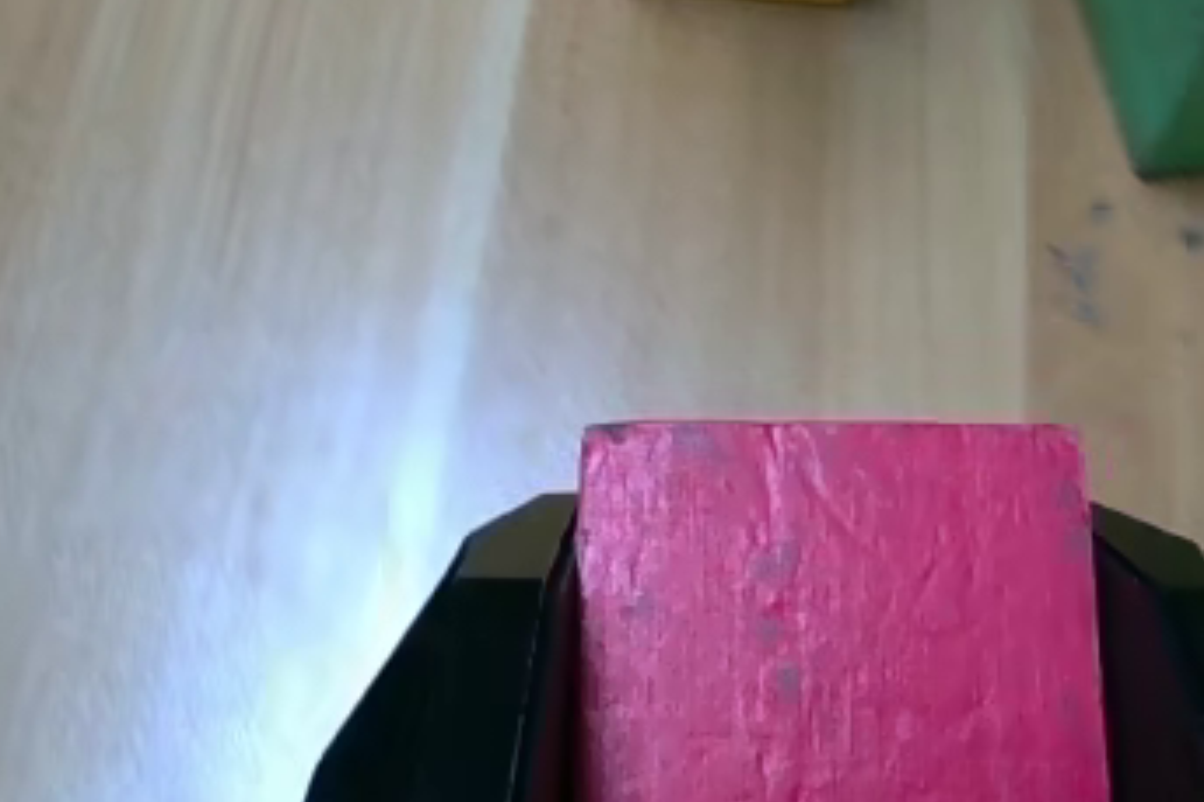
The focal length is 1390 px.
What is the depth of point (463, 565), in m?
0.109
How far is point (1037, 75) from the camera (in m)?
0.210
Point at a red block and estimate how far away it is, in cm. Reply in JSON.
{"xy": [841, 674], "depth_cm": 10.8}
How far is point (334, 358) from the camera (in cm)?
18.5
